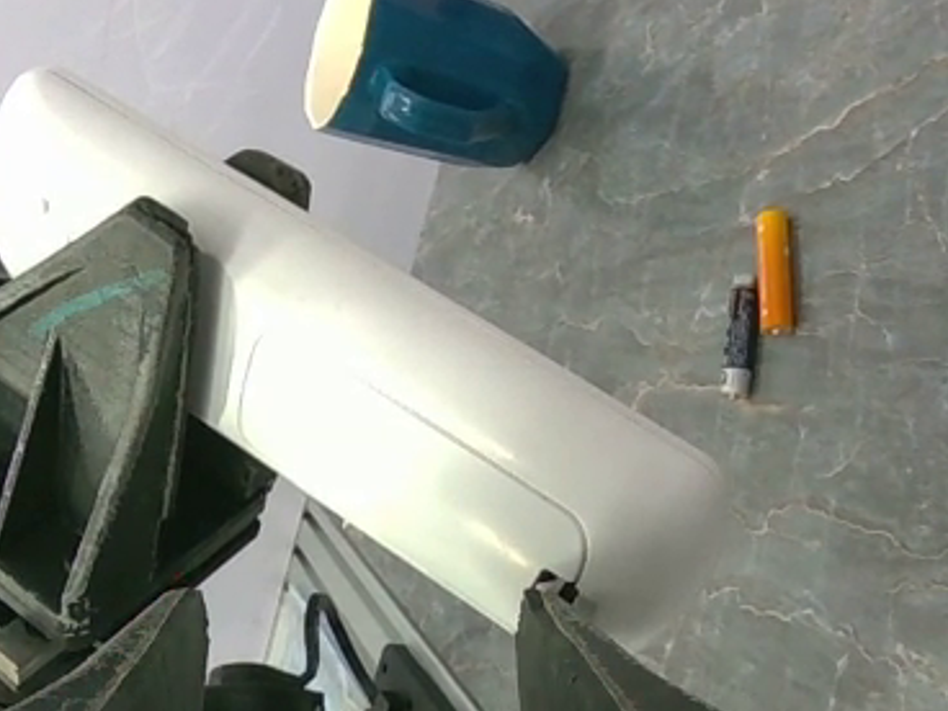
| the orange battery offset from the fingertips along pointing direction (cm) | 19.9 |
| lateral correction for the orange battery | right |
